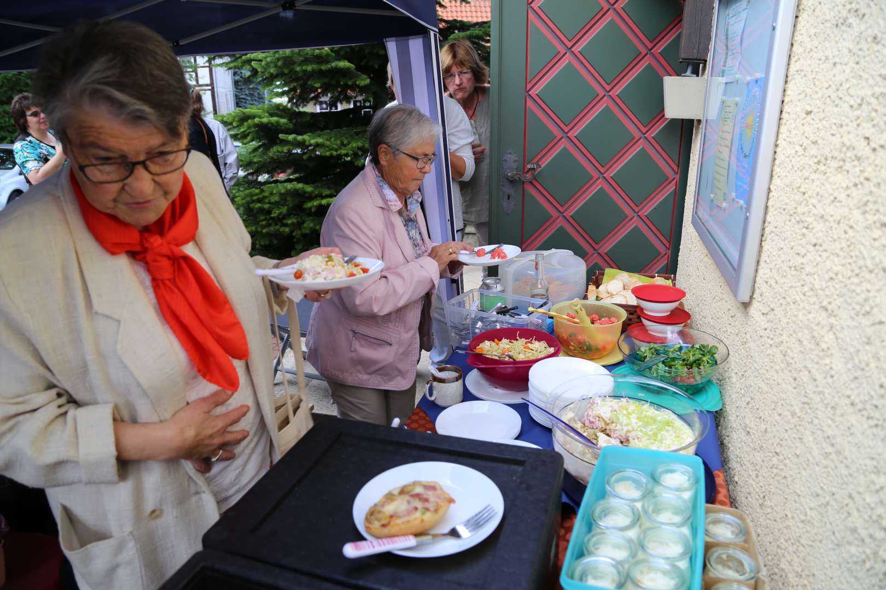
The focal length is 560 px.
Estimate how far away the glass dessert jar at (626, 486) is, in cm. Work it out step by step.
Edges: (608, 477), (648, 493)
Physical span ≈ 8.7 cm
Span in pixels = √((648 - 608)² + (493 - 477)²) = 43 px
Distance from the camera = focal length · physical span / span in pixels = 560 · 8.7 / 43 = 113.3 cm
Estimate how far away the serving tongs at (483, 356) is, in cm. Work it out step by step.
Edges: (456, 353), (514, 363)
Physical span ≈ 21.3 cm
Span in pixels = √((514 - 456)² + (363 - 353)²) = 59 px
Distance from the camera = focal length · physical span / span in pixels = 560 · 21.3 / 59 = 202.2 cm
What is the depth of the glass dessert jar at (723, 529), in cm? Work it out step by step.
Edges: (705, 528), (746, 528)
Physical span ≈ 8.4 cm
Span in pixels = 746 - 705 = 41 px
Distance from the camera = focal length · physical span / span in pixels = 560 · 8.4 / 41 = 114.7 cm
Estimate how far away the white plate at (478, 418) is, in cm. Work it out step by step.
Edges: (438, 415), (521, 425)
Physical span ≈ 26.4 cm
Span in pixels = √((521 - 438)² + (425 - 415)²) = 84 px
Distance from the camera = focal length · physical span / span in pixels = 560 · 26.4 / 84 = 176.0 cm
